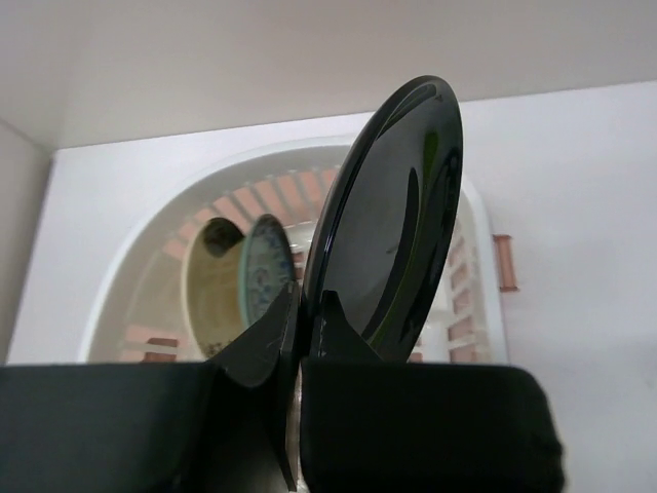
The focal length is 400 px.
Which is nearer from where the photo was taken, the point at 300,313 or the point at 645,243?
the point at 300,313

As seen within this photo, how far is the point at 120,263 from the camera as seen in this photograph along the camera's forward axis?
0.34m

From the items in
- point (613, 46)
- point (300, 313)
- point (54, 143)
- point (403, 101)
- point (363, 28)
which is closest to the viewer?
point (300, 313)

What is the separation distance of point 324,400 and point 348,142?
329 millimetres

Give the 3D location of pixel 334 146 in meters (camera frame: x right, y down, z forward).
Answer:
(0.005, -0.089, 0.346)

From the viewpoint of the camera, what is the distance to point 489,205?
478mm

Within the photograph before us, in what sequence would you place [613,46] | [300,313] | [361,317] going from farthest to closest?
1. [613,46]
2. [361,317]
3. [300,313]

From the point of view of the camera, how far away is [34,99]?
514 mm

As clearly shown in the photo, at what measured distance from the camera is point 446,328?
0.41 meters

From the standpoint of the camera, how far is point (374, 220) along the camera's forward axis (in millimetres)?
166

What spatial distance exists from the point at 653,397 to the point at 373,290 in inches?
14.98

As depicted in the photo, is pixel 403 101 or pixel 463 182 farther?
pixel 463 182

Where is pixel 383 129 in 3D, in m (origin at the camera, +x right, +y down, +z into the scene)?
(0.018, -0.040, 0.134)

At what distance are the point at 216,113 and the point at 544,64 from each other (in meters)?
0.41

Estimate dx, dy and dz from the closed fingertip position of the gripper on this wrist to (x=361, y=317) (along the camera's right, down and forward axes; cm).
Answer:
(2.1, 1.4, 3.2)

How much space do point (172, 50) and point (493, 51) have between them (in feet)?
1.17

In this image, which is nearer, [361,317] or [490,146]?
[361,317]

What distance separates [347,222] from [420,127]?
0.05m

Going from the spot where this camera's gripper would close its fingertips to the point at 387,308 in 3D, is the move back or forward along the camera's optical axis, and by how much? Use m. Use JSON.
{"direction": "forward", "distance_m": 0.052}

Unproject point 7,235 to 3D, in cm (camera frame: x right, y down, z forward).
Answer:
(-44.8, -2.0, 55.6)

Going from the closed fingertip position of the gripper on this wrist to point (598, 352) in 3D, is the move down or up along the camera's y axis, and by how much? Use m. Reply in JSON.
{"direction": "down", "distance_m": 0.089}

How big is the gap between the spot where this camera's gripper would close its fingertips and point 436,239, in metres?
0.10

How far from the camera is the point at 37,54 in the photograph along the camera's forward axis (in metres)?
0.44

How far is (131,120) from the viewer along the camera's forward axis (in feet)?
1.82

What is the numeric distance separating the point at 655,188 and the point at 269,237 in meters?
0.44

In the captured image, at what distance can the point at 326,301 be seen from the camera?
4.85 inches

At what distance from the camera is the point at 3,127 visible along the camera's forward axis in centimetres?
55.8
